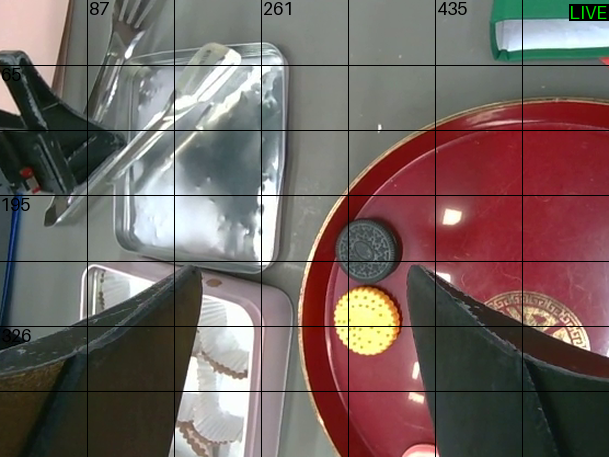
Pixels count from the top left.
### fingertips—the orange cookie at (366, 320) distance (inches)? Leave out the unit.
6.6

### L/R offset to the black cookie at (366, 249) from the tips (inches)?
1.6 to the right

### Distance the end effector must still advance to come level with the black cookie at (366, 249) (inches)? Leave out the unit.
3.7

